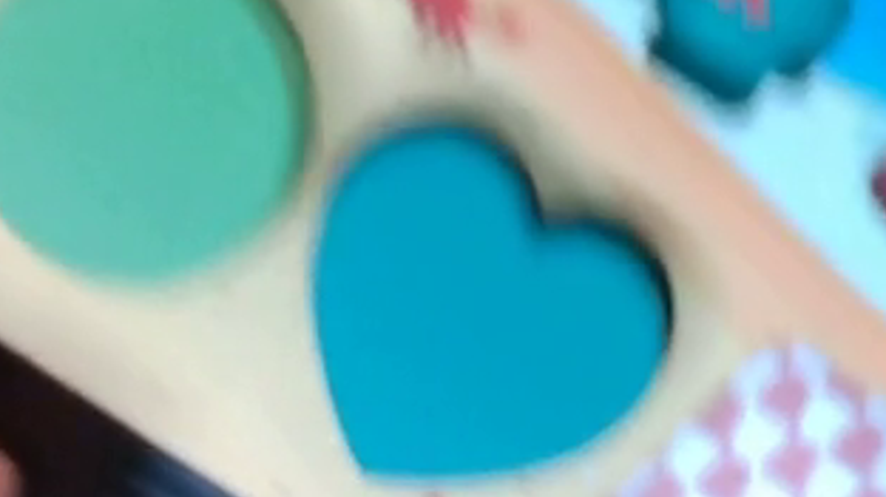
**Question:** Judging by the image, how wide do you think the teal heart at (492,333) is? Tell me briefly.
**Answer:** About 3.5 centimeters across.

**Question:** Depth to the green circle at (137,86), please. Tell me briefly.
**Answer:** Depth: 16.4 centimeters.

